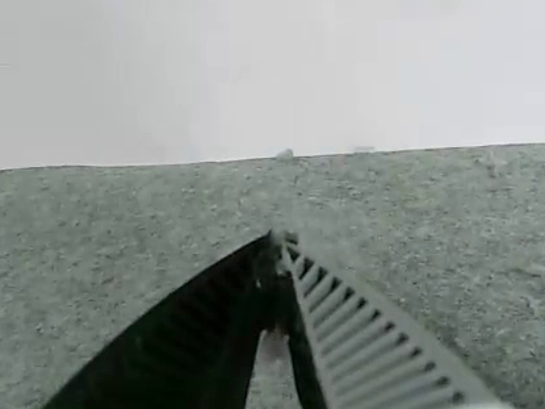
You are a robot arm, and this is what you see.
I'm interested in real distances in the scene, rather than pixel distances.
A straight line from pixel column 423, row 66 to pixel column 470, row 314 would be 21 cm long.
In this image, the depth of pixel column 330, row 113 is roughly 46 cm.
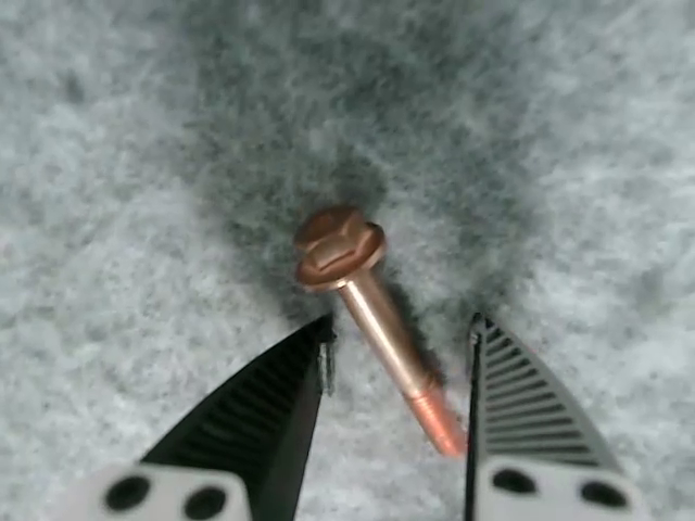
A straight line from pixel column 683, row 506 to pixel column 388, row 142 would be 14 cm long.
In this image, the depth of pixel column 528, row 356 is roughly 10 cm.
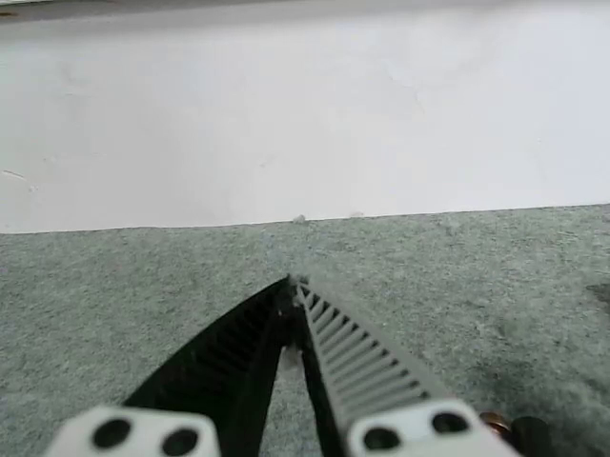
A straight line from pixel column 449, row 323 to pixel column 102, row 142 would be 36 cm long.
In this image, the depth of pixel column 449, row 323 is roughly 31 cm.
